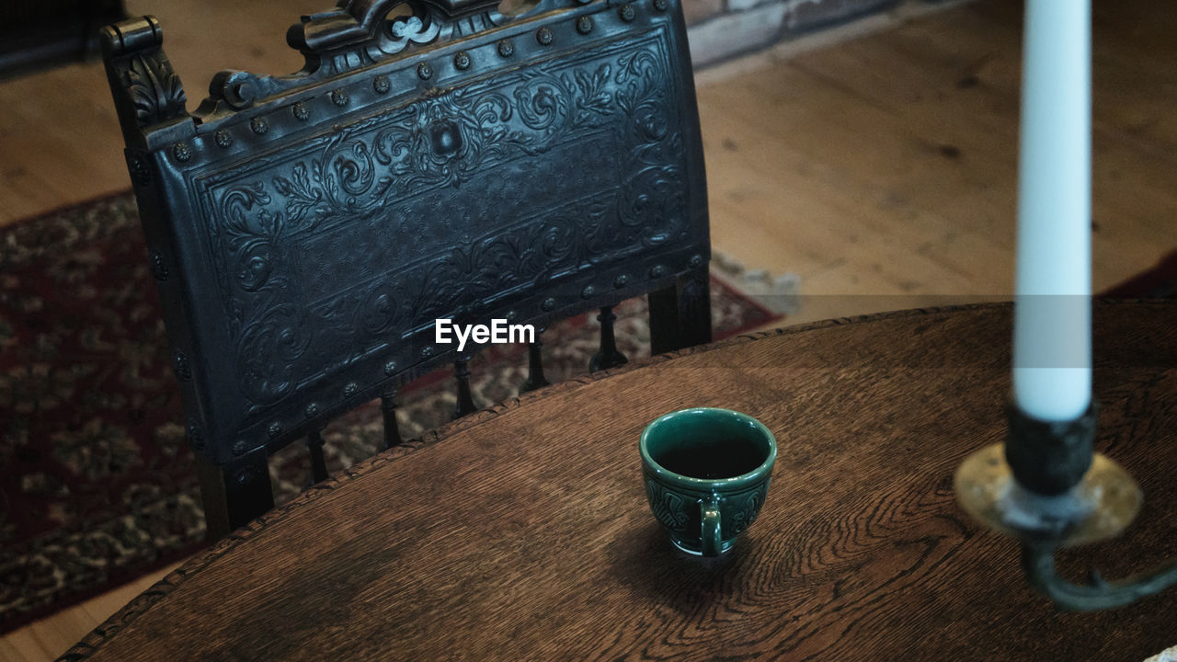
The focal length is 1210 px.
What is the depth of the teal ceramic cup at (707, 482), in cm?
74.4
